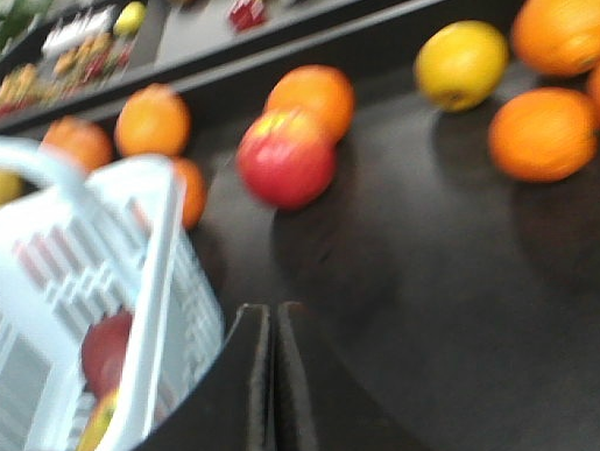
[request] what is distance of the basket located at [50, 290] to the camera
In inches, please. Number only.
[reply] 18.8
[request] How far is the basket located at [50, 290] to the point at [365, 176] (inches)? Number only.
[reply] 12.4
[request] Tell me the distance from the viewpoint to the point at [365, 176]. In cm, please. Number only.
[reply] 59.5
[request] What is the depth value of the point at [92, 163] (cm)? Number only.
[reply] 76.4
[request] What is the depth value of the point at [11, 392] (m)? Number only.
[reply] 0.444
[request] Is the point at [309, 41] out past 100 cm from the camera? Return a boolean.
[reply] false
